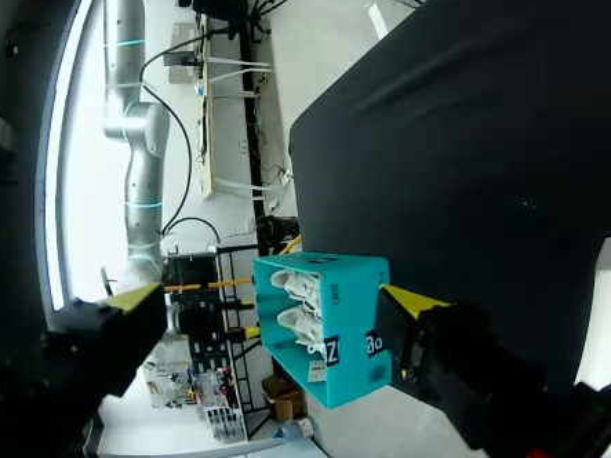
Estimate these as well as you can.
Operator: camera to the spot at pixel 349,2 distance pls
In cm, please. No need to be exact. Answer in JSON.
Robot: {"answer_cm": 148}
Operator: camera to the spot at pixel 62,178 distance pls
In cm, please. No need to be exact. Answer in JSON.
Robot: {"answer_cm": 239}
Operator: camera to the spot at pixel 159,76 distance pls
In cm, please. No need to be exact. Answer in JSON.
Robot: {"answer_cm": 289}
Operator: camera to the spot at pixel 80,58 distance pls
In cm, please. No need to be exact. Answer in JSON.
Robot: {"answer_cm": 238}
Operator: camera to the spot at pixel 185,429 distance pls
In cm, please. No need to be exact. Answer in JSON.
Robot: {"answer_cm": 287}
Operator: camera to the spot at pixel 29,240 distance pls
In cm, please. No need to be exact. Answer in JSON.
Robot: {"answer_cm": 204}
